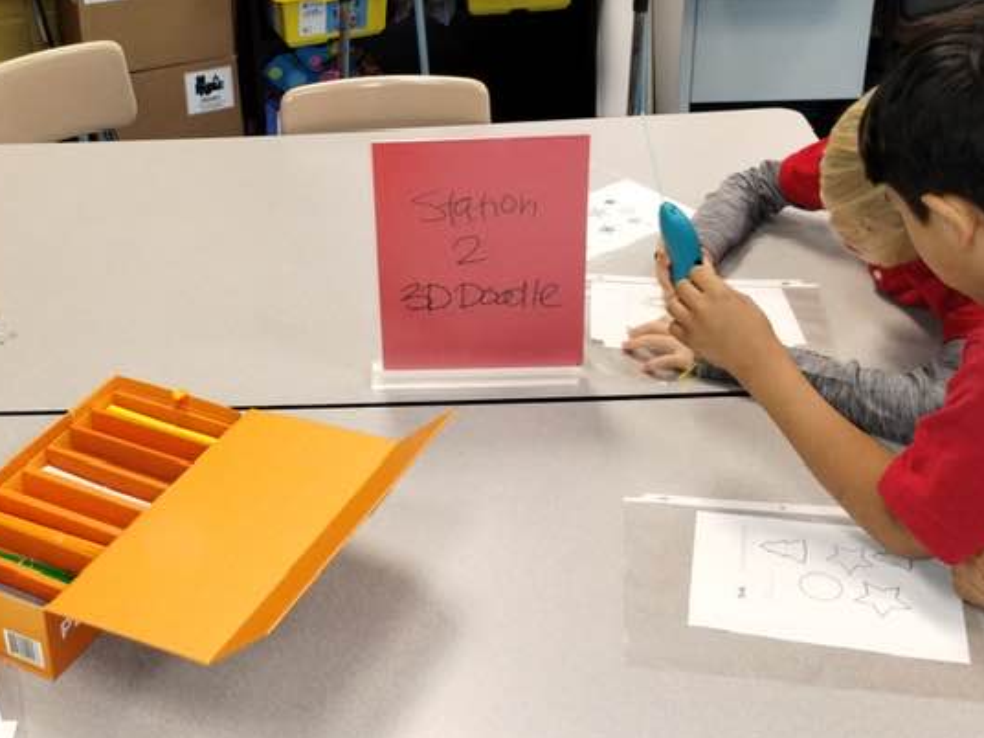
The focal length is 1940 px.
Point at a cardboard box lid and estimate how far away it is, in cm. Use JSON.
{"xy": [239, 535], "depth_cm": 153.5}
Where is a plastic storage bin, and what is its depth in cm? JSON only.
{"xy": [322, 8], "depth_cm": 383.4}
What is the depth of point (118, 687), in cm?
153.6
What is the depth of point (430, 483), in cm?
174.6
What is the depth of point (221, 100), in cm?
396.3
